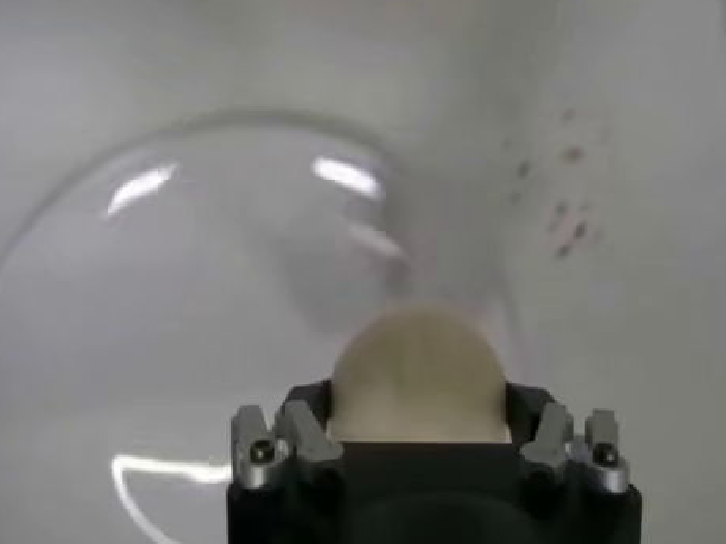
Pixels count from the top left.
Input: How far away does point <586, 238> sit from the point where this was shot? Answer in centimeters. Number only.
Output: 36.0
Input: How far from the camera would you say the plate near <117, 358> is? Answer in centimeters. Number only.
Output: 31.8
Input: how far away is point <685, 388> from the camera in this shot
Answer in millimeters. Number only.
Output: 358
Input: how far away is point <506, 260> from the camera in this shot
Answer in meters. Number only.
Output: 0.352
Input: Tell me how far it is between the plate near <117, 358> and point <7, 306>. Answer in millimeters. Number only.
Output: 65
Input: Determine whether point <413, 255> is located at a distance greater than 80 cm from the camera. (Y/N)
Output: N
